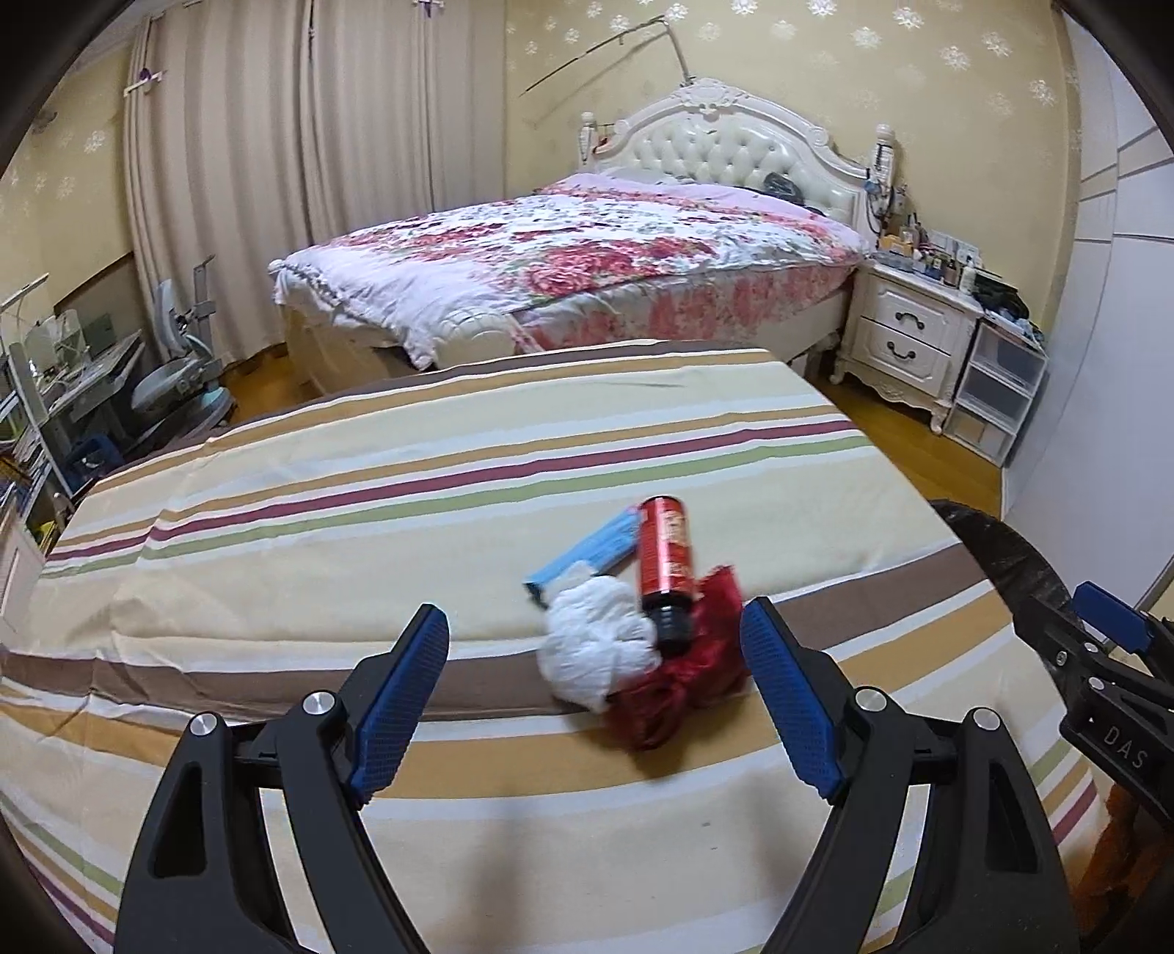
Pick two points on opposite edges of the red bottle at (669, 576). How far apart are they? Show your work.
Physical span ~ 2.2 cm
Endpoints: (640, 578), (693, 575)
Apparent span = sqrt((693 - 640)**2 + (578 - 575)**2) = 53 px
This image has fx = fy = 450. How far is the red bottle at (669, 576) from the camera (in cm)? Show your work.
Depth = focal length * physical span / apparent span = 450 * 2.2 / 53 = 18.7 cm
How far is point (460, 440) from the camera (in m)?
0.284
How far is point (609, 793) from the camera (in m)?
0.131
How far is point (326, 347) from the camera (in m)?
1.159
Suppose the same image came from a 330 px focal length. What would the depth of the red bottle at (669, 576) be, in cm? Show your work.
Depth = focal length * physical span / apparent span = 330 * 2.2 / 53 = 13.7 cm
